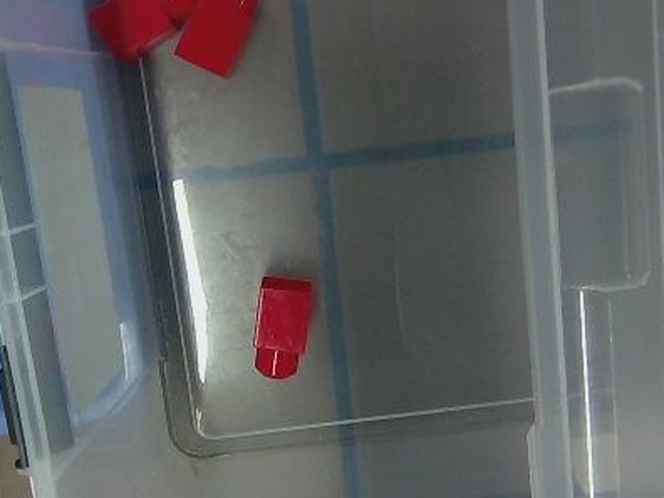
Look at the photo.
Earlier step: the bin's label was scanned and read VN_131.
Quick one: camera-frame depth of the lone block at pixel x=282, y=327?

It's 45.4 cm away.

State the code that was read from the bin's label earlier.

VN_131

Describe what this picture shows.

A clear plastic bin is seen from above, with a red block near its lower left, more red pieces at the top left, and crossing blue lines visible through its bottom.

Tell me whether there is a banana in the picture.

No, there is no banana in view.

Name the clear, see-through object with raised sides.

A plastic storage bin

